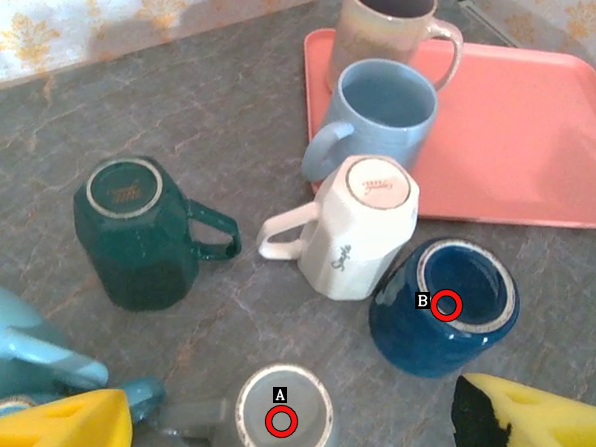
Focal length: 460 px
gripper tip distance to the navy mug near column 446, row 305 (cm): 23.7
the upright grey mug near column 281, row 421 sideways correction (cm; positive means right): -0.4
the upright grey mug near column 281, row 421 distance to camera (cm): 24.0
